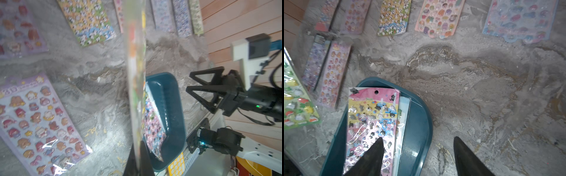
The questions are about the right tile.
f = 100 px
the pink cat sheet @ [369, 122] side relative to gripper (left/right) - left
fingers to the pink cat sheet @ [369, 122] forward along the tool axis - 0.09 metres
